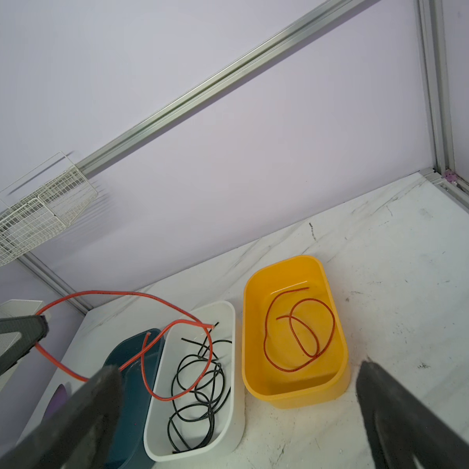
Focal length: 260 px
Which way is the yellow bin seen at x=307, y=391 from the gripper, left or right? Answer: right
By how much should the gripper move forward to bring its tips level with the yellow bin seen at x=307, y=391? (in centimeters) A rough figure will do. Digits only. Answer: 16
